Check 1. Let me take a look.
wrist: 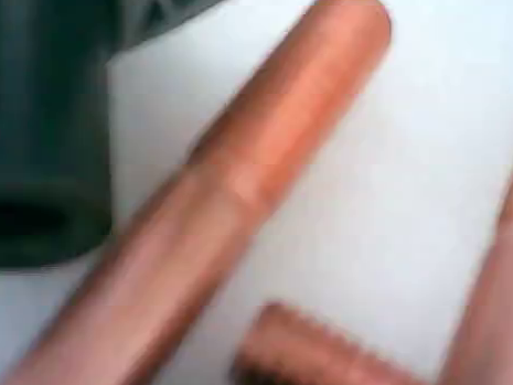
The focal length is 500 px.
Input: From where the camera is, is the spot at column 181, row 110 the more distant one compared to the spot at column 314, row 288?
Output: nope
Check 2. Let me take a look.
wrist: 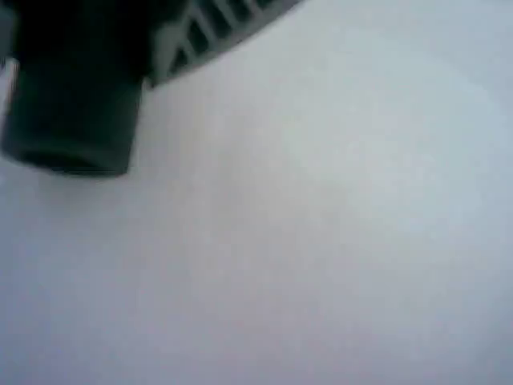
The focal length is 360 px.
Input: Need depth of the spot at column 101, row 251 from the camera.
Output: 182mm
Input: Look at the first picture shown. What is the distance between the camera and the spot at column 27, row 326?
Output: 146mm
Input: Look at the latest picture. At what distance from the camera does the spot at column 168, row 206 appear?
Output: 171mm
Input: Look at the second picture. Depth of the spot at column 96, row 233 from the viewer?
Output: 178mm
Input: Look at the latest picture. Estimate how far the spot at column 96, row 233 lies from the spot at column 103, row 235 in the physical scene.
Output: 4mm
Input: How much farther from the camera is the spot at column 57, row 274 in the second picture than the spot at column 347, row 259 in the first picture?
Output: 44mm
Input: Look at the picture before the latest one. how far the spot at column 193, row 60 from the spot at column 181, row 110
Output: 12mm
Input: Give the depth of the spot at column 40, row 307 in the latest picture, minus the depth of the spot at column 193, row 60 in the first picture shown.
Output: 77mm
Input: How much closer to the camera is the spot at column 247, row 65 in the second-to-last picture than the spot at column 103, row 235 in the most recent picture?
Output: 57mm
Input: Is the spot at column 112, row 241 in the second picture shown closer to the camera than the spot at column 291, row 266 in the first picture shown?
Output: nope
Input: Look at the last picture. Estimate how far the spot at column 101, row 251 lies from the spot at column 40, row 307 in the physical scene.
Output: 54mm
